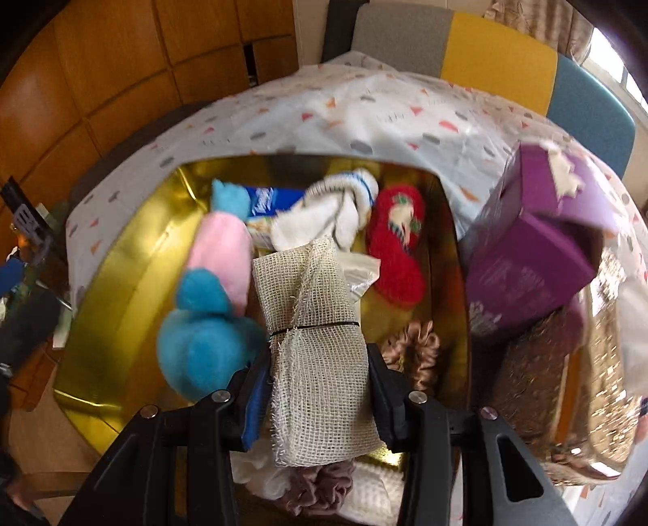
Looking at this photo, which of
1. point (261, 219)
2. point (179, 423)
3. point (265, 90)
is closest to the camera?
point (179, 423)

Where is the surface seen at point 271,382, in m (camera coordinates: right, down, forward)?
(-0.019, 0.041, 0.095)

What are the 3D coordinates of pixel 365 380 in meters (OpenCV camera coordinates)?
(0.019, 0.041, 0.097)

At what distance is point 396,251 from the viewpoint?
0.171 meters

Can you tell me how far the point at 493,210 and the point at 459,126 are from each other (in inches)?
13.81

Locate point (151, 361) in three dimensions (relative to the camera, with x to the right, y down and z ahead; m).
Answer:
(-0.139, 0.066, 0.166)

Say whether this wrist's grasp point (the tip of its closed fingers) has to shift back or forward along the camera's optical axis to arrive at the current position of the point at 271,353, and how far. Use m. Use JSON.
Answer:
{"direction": "back", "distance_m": 0.023}

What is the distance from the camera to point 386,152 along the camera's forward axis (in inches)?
11.30

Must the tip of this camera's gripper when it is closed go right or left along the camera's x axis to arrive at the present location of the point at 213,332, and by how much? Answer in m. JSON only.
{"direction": "left", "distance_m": 0.052}

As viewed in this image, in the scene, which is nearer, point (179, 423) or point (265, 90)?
point (179, 423)

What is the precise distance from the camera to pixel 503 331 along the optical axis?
0.135 metres

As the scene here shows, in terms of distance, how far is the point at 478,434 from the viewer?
0.185 ft

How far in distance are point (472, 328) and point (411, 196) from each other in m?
0.117

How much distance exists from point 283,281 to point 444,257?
119mm

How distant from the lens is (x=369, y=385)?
96 millimetres

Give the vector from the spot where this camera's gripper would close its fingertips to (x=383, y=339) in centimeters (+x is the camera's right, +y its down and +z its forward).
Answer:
(4.5, 0.3, 3.8)

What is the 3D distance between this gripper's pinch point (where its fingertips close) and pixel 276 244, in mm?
73

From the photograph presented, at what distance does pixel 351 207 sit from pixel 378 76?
462 mm

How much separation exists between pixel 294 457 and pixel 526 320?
0.493ft

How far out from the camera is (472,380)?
149 millimetres

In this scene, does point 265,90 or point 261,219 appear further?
point 265,90

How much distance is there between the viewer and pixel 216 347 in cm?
11.0

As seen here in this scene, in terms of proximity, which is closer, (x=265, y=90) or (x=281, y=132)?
(x=281, y=132)

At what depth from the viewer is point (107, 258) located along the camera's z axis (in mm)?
164

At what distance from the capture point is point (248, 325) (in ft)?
0.441

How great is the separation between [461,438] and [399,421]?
0.078 ft

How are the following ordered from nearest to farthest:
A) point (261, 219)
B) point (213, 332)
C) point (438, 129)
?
point (213, 332)
point (261, 219)
point (438, 129)
